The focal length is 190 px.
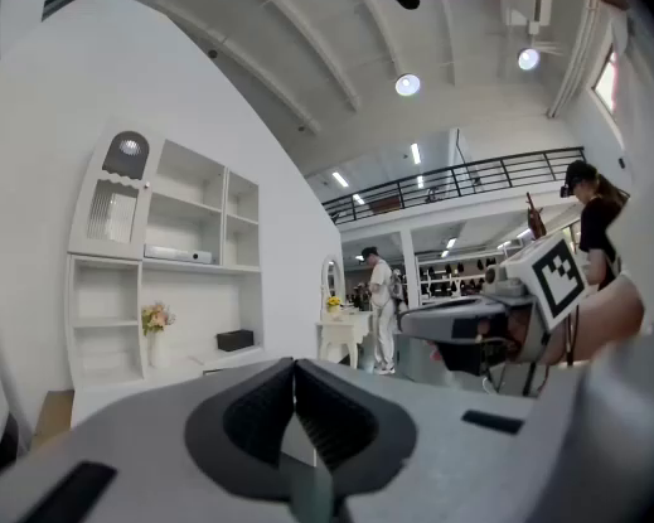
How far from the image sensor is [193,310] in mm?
931

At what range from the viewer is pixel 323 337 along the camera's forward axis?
206.3cm

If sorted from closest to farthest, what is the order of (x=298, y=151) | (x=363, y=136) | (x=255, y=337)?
1. (x=255, y=337)
2. (x=363, y=136)
3. (x=298, y=151)

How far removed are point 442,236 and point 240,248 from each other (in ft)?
18.279

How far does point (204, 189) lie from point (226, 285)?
67.6 centimetres

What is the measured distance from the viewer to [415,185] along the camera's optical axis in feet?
15.241

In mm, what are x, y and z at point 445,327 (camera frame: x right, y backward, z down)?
(111, -161, 59)

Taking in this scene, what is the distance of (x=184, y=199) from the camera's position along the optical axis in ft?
2.468

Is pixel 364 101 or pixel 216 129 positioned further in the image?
pixel 364 101

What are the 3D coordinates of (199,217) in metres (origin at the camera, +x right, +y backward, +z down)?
(-0.742, -0.952, -0.267)

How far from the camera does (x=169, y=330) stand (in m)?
0.779

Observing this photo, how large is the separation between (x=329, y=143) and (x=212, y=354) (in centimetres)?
583.6

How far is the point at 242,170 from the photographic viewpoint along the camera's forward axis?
1.370 meters

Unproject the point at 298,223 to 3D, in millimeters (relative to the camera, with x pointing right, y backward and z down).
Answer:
(-307, -2006, -411)

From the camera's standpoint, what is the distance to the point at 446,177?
4.095 metres

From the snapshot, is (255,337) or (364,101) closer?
(255,337)

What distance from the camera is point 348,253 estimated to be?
5557mm

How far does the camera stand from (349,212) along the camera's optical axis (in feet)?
17.604

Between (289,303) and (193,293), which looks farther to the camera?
(289,303)

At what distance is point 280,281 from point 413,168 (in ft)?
18.969

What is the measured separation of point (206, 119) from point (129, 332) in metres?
1.533

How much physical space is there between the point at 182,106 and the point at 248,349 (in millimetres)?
1751

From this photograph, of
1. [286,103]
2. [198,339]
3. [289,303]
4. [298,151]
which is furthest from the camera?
[298,151]
